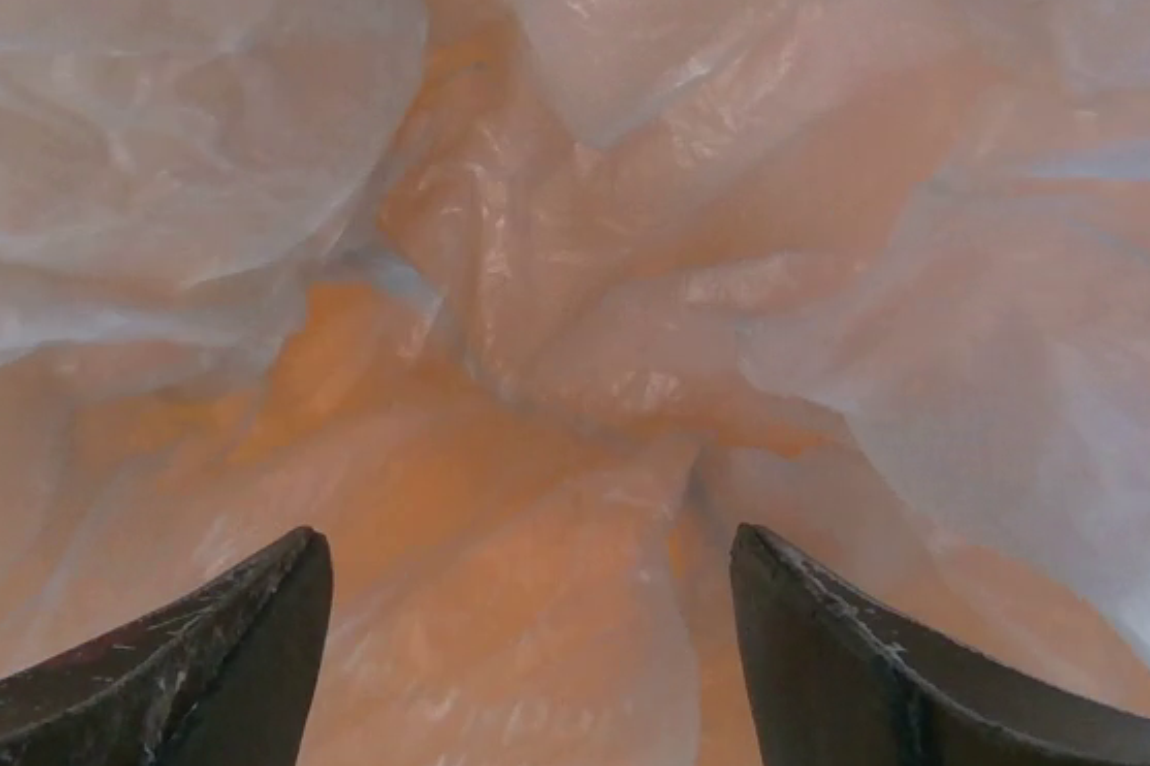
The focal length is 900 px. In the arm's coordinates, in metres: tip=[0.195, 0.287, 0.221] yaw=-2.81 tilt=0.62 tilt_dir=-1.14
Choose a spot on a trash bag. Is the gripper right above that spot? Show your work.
Trash bag: at (440, 257)
Going straight down, the gripper lands at: (567, 377)
Offset right in the picture ≈ -0.037 m
Offset up in the picture ≈ 0.038 m
Picture right, in the arm's axes = (cos(yaw), sin(yaw)) = (cos(-2.81), sin(-2.81)) = (-0.946, -0.326)
Picture up, in the arm's axes = (-sin(yaw), cos(yaw)) = (0.326, -0.946)
Move = offset right × picture right + offset up × picture up = -0.037 × (-0.946, -0.326) + 0.038 × (0.326, -0.946) = (0.047, -0.024) m
Goal = tip + move = (0.195, 0.287) + (0.047, -0.024) = (0.242, 0.263) m
Distance to move = √(0.047² + (-0.024)²) = 0.053 m
Lined up (within 0.02 m)? 0.053 ≥ 0.02, so no
